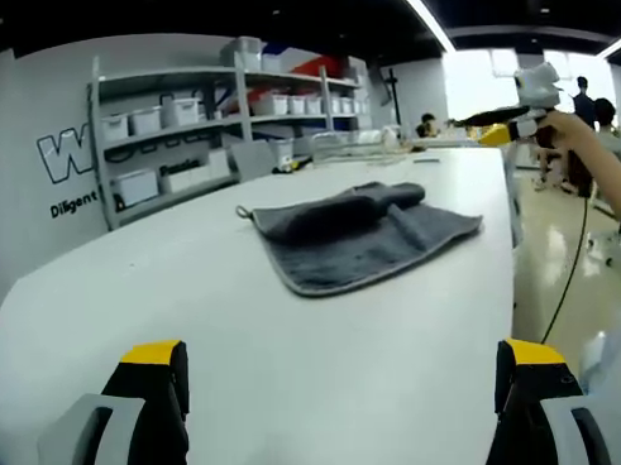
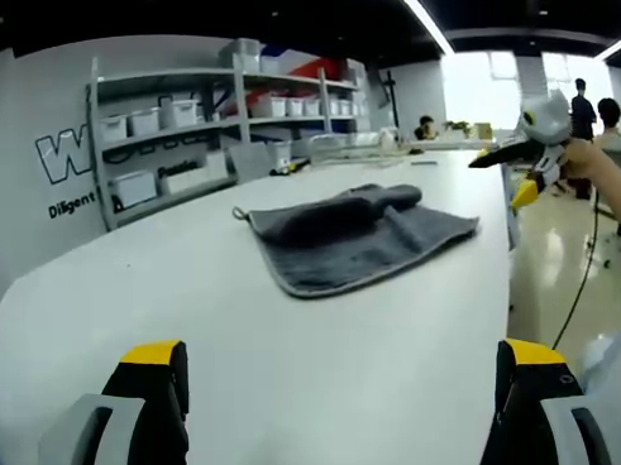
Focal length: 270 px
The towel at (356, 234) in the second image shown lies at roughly 0.40 m from the camera.
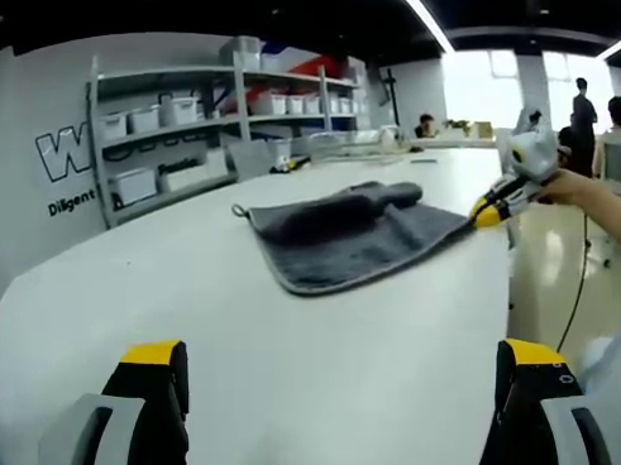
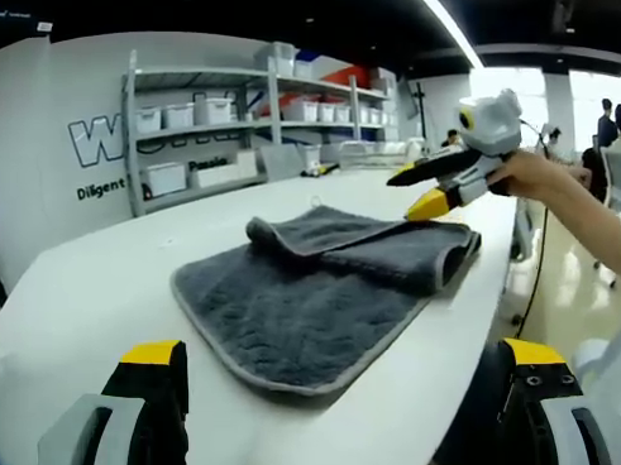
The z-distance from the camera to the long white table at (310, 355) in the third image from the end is 0.20 m.
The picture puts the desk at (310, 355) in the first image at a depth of 0.20 m.
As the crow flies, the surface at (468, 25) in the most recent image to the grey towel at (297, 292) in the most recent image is 5.16 m.
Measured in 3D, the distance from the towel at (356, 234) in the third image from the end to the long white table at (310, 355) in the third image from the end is 0.24 m.
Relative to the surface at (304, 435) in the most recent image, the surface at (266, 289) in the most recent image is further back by 0.17 m.
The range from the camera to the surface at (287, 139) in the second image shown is 3.90 m.
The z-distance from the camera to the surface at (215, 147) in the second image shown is 2.96 m.
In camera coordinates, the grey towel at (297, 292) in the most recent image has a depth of 0.28 m.
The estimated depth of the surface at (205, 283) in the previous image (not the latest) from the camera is 0.34 m.
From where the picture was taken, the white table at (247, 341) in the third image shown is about 0.22 m away.
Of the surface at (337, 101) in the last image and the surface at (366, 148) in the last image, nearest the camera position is the surface at (366, 148) in the last image.
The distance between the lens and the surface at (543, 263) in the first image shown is 1.46 m.
